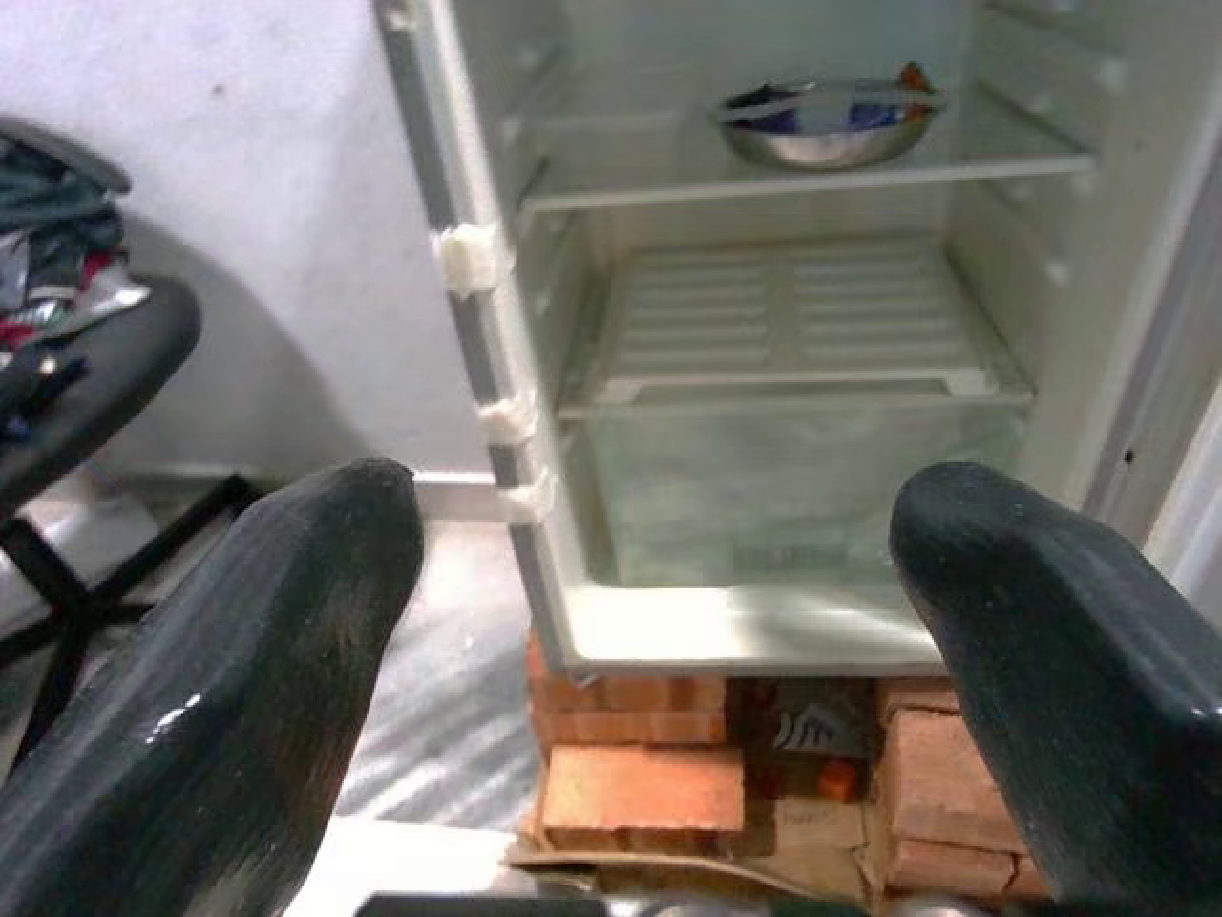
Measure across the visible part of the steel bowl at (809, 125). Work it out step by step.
Actual size ≈ 14.4 cm
Edges: (716, 125), (928, 125)
Size in the image = 928 - 716 = 212 px
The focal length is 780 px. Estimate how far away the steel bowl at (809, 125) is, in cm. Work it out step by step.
Depth = focal length × actual size / size in the image = 780 × 14.4 / 212 = 53.0 cm
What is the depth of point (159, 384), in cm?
87.7
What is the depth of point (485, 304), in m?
0.506
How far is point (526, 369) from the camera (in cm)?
57.0
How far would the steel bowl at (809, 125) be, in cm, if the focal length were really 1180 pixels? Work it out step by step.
Depth = focal length × actual size / size in the image = 1180 × 14.4 / 212 = 80.2 cm
